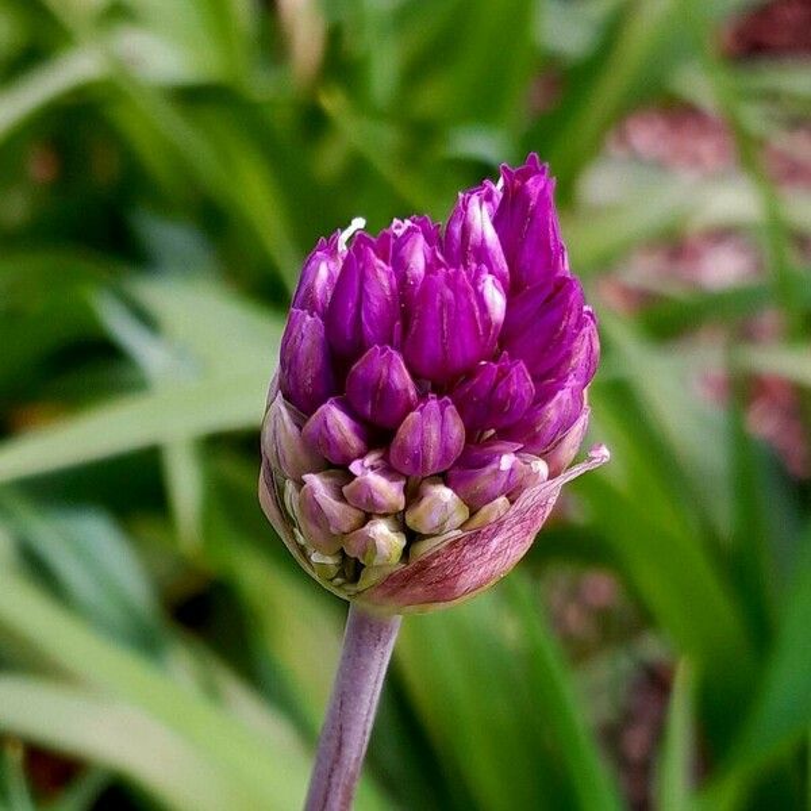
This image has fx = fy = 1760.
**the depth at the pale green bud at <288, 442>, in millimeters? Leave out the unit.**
171

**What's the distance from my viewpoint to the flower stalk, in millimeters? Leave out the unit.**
180

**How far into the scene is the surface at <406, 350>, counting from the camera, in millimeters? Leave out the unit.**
170

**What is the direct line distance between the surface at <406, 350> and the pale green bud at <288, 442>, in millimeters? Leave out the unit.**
15

